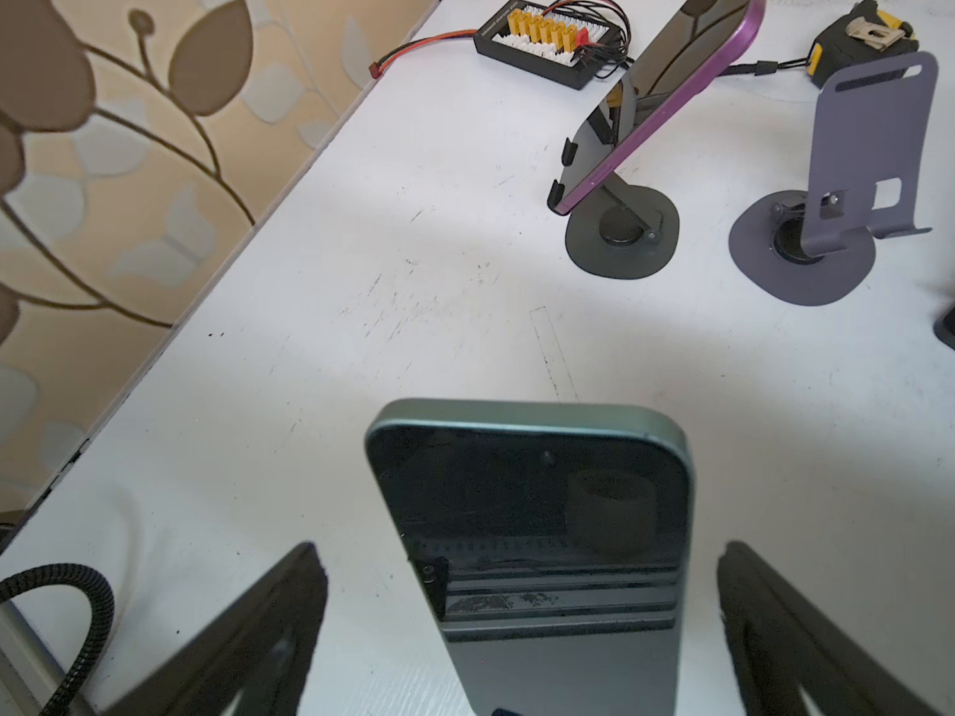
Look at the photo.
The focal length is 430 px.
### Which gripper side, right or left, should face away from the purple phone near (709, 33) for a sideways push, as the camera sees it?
left

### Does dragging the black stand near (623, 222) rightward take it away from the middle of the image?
yes

